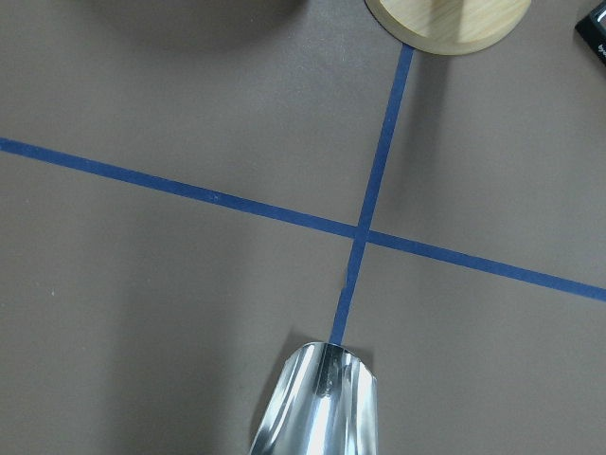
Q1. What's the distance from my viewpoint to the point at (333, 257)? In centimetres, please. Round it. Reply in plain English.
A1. Estimated at 35 centimetres.

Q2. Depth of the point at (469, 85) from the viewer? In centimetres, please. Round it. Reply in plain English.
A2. Its depth is about 36 centimetres.

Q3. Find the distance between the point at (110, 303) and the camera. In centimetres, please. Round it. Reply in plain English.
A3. 34 centimetres, roughly.

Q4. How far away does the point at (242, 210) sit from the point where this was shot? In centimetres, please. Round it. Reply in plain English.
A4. The camera is 34 centimetres from the point at (242, 210).

